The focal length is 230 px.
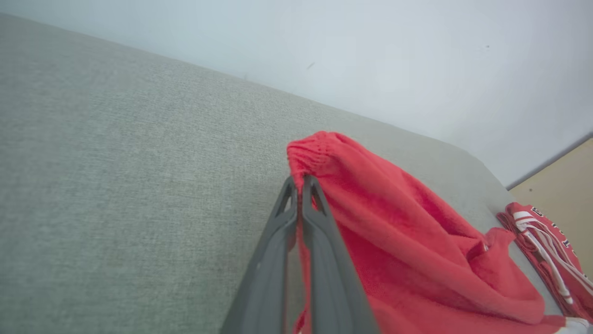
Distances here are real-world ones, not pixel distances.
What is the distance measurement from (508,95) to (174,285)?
927 millimetres

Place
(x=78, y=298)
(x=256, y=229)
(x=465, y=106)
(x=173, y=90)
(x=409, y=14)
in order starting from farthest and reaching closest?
(x=465, y=106)
(x=409, y=14)
(x=173, y=90)
(x=256, y=229)
(x=78, y=298)

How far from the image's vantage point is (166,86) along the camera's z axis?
8.85 inches

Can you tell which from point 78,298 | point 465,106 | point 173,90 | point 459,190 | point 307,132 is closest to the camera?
point 78,298

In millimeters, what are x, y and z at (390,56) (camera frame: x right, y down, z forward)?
(207, -267, 490)

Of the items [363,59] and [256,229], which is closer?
[256,229]

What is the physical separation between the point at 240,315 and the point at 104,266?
10.8cm

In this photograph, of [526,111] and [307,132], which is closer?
[307,132]

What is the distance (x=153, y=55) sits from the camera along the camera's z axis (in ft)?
0.84

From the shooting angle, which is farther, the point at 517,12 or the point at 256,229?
the point at 517,12

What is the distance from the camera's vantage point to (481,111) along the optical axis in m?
0.67

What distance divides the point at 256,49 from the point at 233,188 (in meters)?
0.36

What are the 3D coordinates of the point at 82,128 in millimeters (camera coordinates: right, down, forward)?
(-155, -35, 154)

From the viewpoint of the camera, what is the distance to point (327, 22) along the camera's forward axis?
0.42 metres

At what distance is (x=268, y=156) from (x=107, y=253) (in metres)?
0.14

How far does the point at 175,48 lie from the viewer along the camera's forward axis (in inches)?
15.75

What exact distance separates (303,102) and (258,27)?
0.609 feet

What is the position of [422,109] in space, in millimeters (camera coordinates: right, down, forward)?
(352, -190, 621)

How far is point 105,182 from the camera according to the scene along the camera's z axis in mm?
138

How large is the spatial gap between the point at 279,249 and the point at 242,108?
0.718ft

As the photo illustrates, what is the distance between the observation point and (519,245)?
12.68 inches

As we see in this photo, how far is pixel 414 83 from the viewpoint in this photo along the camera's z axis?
55.3cm

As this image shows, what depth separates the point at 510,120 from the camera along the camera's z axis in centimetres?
73.2
